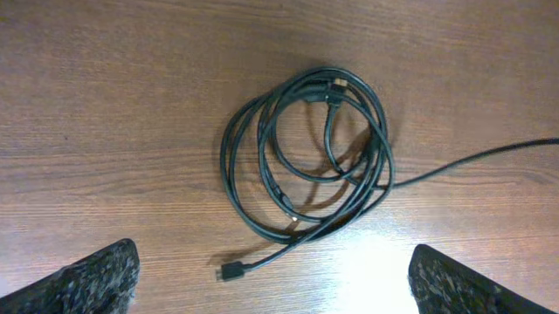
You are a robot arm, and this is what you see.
Question: Which is the more distant of the small plug near (229, 270) and the point at (513, 237)? Answer in JSON.
Answer: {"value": "point at (513, 237)"}

Question: For this image, determine the depth of the point at (465, 150). Give it in centimeters. Answer in JSON.
Answer: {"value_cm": 36.0}

Question: How much distance separates the camera from the point at (100, 232) in centimeters? Answer in JSON.
Answer: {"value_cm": 24.8}

